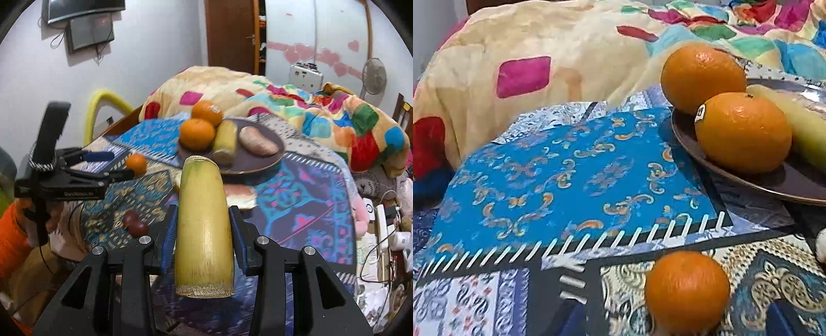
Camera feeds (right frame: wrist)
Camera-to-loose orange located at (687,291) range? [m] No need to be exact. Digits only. 0.12
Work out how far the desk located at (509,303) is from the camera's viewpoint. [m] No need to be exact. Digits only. 0.15
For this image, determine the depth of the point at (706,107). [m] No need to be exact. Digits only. 0.19
